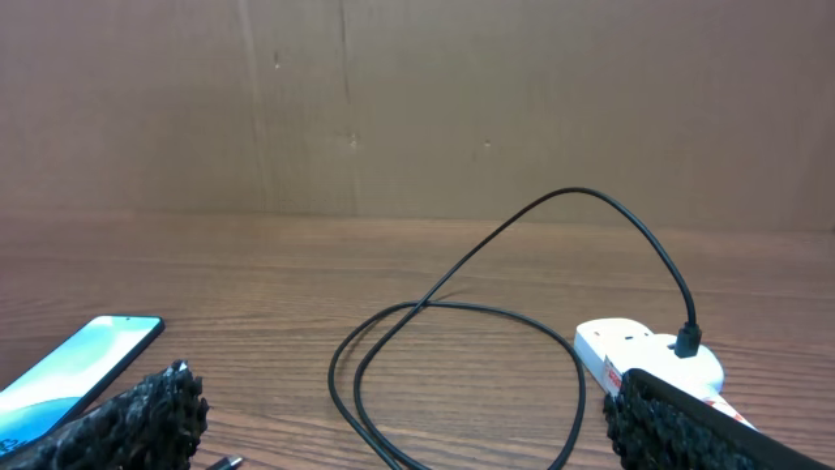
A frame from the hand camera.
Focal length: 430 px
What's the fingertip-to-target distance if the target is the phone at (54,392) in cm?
Close to 37.9 centimeters.
